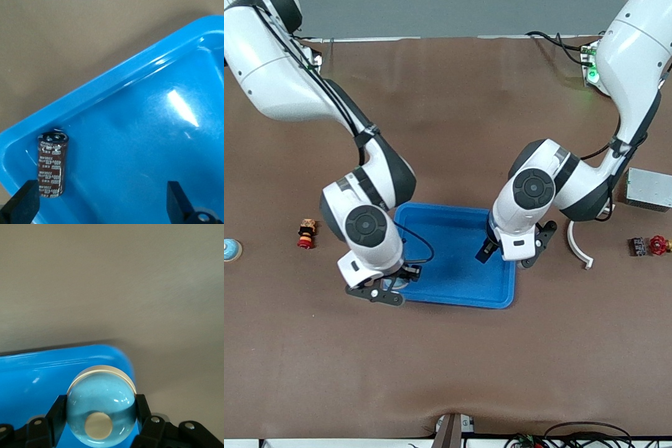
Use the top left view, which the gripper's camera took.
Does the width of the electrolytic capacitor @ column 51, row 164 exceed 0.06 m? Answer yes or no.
no

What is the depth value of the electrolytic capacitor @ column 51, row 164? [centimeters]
approx. 20.5 cm

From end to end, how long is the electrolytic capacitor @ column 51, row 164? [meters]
approx. 0.067 m

